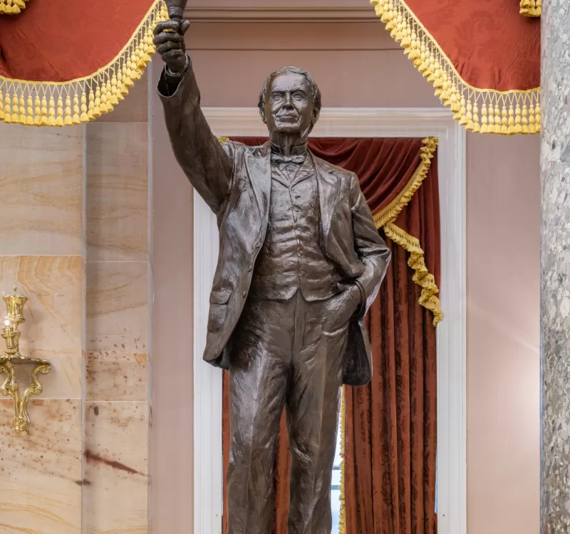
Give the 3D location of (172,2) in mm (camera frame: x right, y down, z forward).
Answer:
(-359, -841, 7278)

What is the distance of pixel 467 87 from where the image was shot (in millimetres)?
9129

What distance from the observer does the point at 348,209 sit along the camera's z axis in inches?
336

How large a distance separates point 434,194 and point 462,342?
89 cm

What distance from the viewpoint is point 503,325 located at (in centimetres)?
1369

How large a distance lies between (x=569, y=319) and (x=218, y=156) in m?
1.49

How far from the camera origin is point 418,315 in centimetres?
1353

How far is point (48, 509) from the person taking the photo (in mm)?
12235

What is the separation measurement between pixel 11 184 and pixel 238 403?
4.78 meters

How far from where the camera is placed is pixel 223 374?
13.5 m

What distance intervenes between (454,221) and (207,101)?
5.39ft

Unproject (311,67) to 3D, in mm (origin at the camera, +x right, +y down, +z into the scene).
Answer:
(158, -1213, 13913)

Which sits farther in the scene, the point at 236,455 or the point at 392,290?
the point at 392,290

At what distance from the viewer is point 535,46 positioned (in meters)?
9.18

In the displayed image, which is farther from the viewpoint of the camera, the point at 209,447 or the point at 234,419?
the point at 209,447

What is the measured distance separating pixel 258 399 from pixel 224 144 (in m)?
1.06

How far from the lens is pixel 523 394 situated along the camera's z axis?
13643 mm

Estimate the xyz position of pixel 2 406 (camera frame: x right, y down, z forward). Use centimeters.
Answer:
(-152, 75, 1232)

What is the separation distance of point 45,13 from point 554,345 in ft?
8.90

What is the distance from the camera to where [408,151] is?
1355 cm

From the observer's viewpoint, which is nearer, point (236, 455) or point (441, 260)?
point (236, 455)
